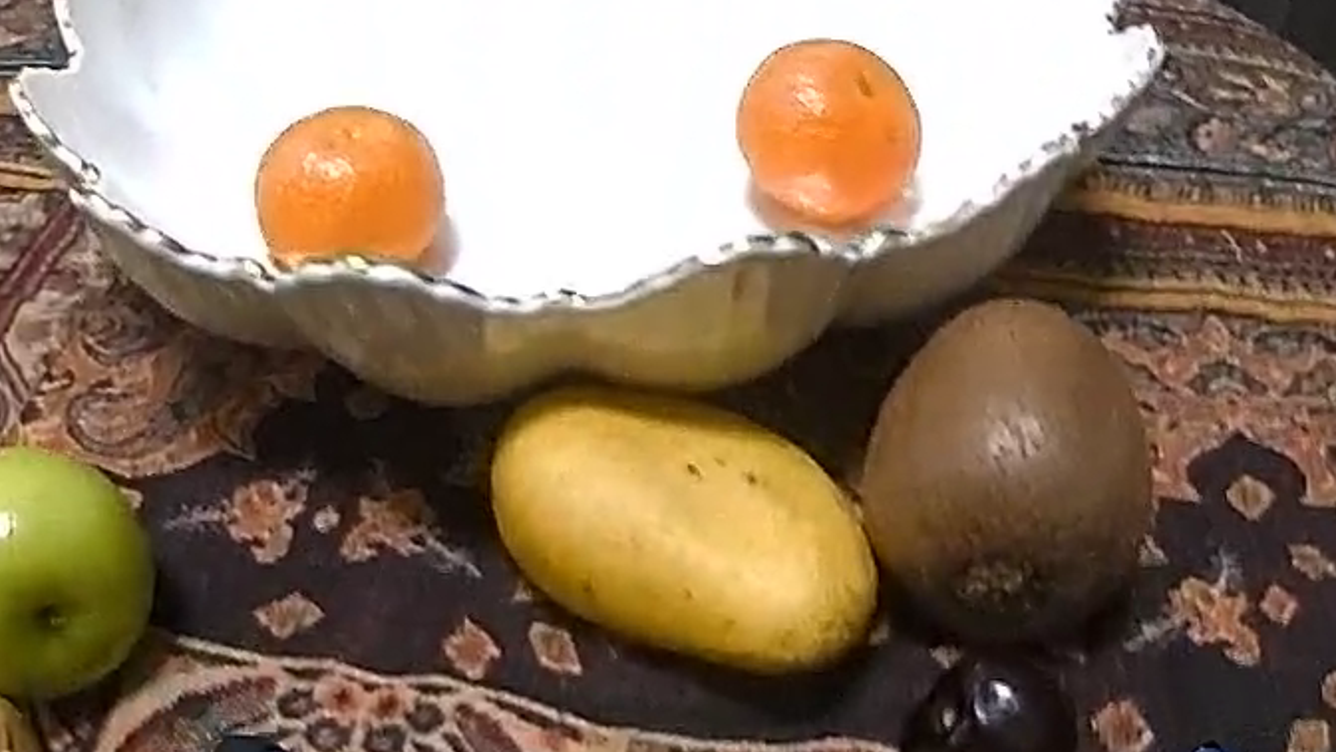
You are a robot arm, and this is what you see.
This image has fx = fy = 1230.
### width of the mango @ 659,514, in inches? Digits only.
2

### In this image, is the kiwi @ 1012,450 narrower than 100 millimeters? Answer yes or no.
Yes.

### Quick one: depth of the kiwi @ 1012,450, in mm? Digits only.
200

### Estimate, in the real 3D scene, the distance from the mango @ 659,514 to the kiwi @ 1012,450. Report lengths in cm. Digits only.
6

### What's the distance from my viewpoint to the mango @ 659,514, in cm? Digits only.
21

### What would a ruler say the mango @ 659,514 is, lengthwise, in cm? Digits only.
7

